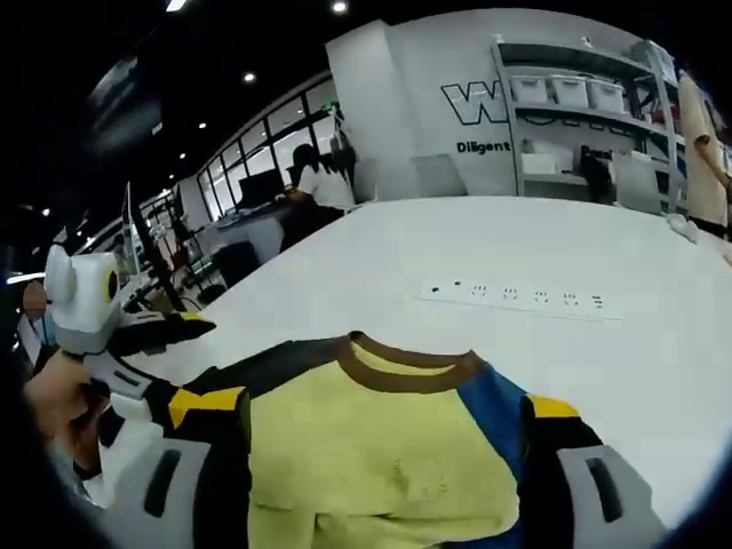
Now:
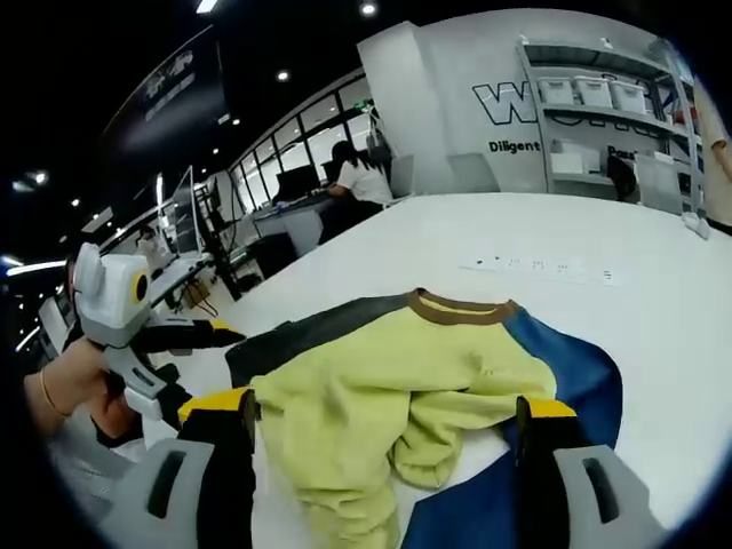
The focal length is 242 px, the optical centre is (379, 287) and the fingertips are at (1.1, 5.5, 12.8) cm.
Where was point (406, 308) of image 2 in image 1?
[333, 363]
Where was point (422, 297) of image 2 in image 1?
[357, 346]
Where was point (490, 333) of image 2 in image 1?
[439, 405]
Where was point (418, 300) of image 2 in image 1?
[350, 350]
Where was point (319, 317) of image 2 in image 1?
[245, 364]
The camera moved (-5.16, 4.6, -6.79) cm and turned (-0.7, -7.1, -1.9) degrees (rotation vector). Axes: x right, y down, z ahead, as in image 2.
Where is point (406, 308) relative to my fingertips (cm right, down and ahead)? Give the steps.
Same point in image 1: (333, 363)
Lens distortion: small
Without the rotation = (333, 363) rotated by (0.7, 7.1, 1.9) degrees = (361, 358)
Parallax in y = 358 - 308 = 50 px
Pixels from centre = 358 - 287 = 71 px
Depth = (focal length * move down - pixels from centre * move ahead) / parallax = (242 * 4.6 - 71 * (-6.79)) / 50 = (1113.2 - (-482.09)) / 50 = 1595.29 / 50 = 31.9 cm
Right of the camera = (x - centre x) * depth / focal length = (406 - 379) * 31.9 / 242 = 3.6 cm
Down from the camera = (y - centre y) * depth / focal length = (308 - 287) * 31.9 / 242 = 2.8 cm
From the fingertips = (right, down, depth) - fingertips = (3.6, 2.8, 31.9) - (1.1, 5.5, 12.8) = (2.5, -2.7, 19.1) cm
Between the fingers? no
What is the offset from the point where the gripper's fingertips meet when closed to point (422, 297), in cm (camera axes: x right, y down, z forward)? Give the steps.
Same point in image 1: (357, 346)
Lens distortion: small
Without the rotation = (357, 346) rotated by (0.7, 7.1, 1.9) degrees = (385, 342)
Parallax in y = 342 - 297 = 45 px
Pixels from centre = 342 - 287 = 55 px
Depth = (focal length * move down - pixels from centre * move ahead) / parallax = (242 * 4.6 - 55 * (-6.79)) / 45 = (1113.2 - (-373.45)) / 45 = 1486.65 / 45 = 33.0 cm
Right of the camera ~ 5.9 cm
Down from the camera ~ 1.5 cm
From the fingertips = (right, down, depth) - fingertips = (5.9, 1.5, 33.0) - (1.1, 5.5, 12.8) = (4.8, -4.0, 20.2) cm
Between the fingers? no
